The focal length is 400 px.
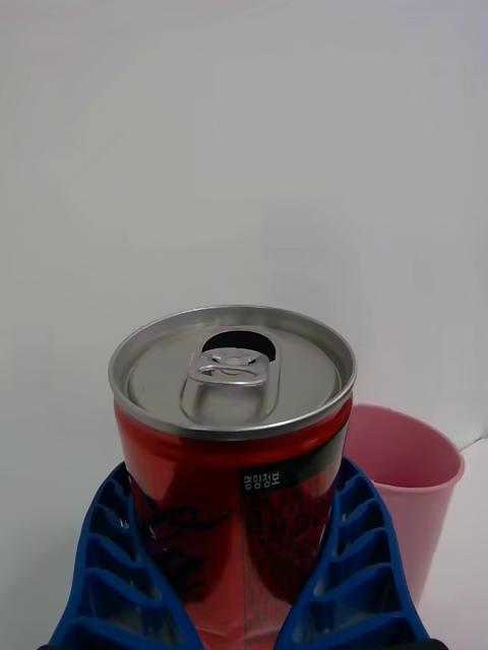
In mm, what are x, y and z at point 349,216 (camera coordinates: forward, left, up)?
(431, -115, 119)

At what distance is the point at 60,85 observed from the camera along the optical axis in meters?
0.246

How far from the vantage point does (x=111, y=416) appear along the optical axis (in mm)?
324

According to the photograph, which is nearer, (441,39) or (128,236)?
(128,236)

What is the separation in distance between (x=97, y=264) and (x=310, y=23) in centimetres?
27.5

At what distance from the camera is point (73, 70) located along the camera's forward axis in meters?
0.248

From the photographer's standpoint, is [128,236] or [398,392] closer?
[128,236]

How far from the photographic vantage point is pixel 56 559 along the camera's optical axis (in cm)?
32.8

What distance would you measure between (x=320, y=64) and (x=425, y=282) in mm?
326

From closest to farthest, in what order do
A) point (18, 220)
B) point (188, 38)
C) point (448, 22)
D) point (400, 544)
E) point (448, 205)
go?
1. point (18, 220)
2. point (188, 38)
3. point (400, 544)
4. point (448, 22)
5. point (448, 205)

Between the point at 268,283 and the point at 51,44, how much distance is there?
0.795 ft

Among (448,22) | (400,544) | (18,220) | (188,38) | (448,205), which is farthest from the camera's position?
(448,205)

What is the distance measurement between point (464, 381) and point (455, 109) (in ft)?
1.515

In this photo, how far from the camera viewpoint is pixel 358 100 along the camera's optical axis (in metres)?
0.394

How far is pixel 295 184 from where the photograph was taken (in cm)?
37.5

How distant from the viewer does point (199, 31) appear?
0.942ft

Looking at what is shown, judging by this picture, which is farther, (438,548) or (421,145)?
(438,548)

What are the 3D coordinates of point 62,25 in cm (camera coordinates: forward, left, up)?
(23.9, 10.9, 18.2)

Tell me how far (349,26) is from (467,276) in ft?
1.371

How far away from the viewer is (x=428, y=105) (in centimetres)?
46.0

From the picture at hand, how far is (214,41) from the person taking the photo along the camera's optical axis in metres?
0.295

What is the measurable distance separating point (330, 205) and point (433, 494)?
0.957 ft

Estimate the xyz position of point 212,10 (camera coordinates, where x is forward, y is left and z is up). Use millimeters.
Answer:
(289, 22, 231)
